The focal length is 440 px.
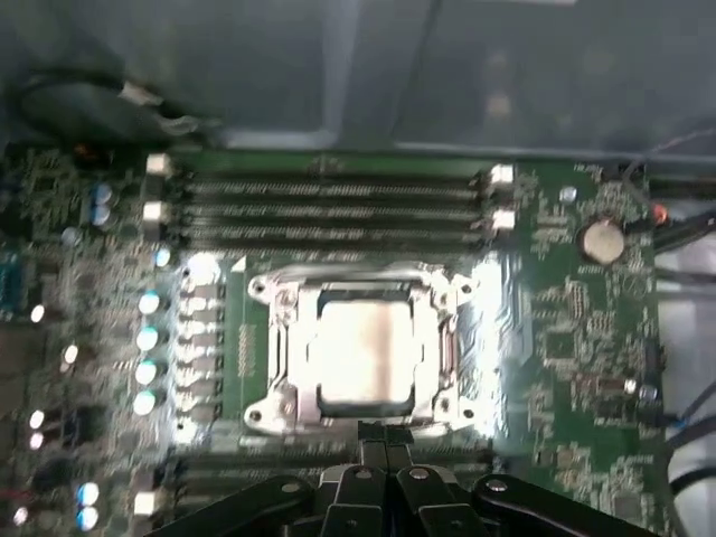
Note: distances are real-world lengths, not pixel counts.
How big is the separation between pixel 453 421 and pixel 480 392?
0.019 metres

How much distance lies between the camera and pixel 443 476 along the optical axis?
116 mm

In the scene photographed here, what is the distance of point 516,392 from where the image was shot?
0.205m

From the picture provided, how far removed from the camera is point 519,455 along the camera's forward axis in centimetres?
20.2

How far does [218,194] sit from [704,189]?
0.256 metres

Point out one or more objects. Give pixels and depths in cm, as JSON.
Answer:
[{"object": "cpu", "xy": [364, 350], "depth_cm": 19.3}, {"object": "green motherboard", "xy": [571, 324], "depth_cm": 21.1}]

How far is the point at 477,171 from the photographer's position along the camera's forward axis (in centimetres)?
21.2

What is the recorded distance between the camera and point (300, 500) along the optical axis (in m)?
0.100

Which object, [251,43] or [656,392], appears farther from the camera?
[656,392]

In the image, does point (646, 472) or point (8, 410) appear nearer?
point (8, 410)

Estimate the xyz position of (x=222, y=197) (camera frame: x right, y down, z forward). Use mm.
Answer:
(-62, -35, 201)

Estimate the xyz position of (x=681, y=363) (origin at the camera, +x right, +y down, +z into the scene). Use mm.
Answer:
(169, 47, 228)

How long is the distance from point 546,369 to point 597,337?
1.21 inches

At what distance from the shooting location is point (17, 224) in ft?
0.610

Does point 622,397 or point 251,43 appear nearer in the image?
point 251,43

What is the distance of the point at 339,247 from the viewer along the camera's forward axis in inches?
8.02

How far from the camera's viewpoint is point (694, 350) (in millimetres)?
230

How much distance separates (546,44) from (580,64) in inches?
0.73
